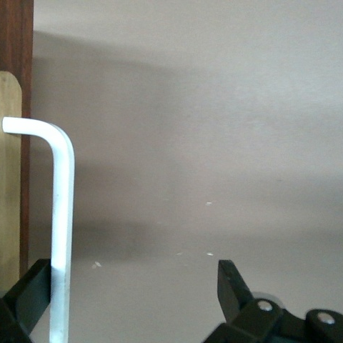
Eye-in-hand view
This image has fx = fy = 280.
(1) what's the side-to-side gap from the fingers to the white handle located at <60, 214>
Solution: 0.036 meters left.
